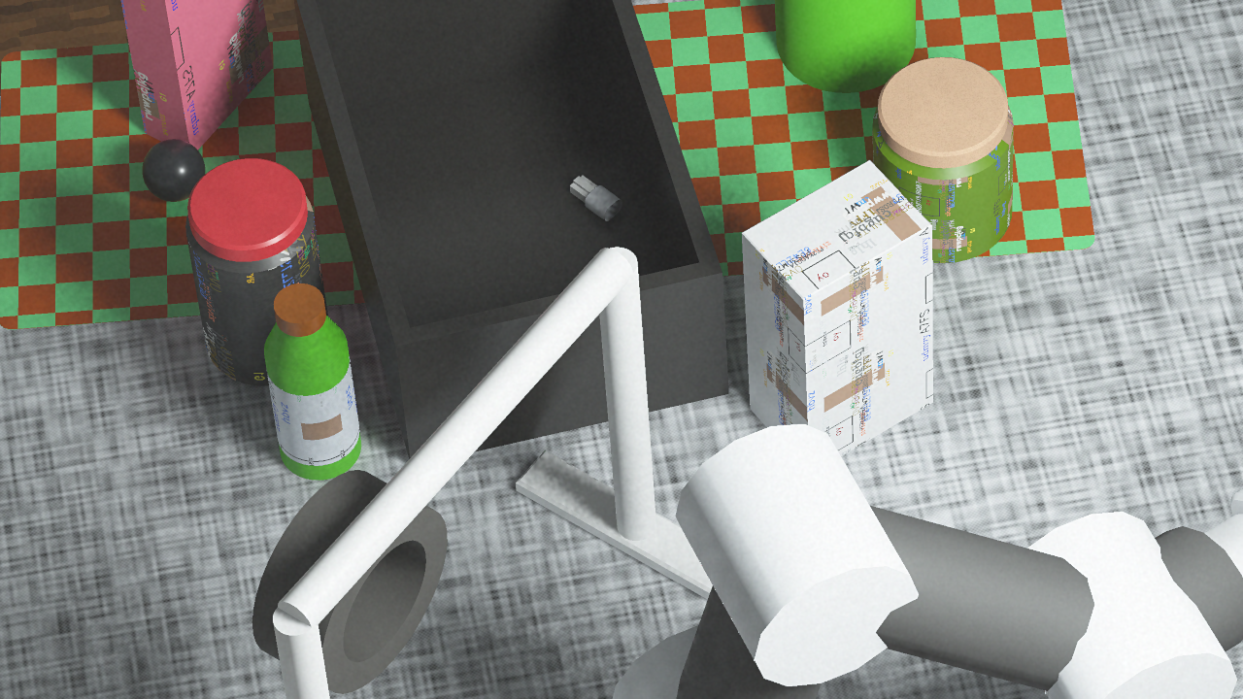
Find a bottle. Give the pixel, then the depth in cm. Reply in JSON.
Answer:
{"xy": [311, 386], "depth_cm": 330.5}

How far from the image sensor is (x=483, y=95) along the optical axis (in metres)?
3.56

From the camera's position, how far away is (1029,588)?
300.1 cm

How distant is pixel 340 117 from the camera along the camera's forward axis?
3396mm

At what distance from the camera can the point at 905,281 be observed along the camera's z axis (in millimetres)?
3279

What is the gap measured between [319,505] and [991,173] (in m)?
0.56

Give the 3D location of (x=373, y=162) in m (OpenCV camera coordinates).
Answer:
(-0.157, -0.119, 3.525)

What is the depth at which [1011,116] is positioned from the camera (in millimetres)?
3413

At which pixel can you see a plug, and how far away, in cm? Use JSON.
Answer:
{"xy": [596, 198], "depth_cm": 348.2}

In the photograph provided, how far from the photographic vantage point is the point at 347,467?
3.38 metres

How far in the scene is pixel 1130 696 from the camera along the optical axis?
9.836ft

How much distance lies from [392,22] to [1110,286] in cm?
48.1

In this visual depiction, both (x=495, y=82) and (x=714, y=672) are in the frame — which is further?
(x=495, y=82)

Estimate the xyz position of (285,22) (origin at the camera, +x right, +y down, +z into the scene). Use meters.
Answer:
(-0.282, -0.274, 4.656)

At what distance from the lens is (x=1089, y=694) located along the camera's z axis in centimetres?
299.7

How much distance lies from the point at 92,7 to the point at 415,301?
128.8cm

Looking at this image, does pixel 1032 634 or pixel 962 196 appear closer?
pixel 1032 634

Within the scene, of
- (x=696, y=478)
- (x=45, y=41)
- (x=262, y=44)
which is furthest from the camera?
(x=45, y=41)

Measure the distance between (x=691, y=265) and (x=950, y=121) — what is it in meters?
0.20
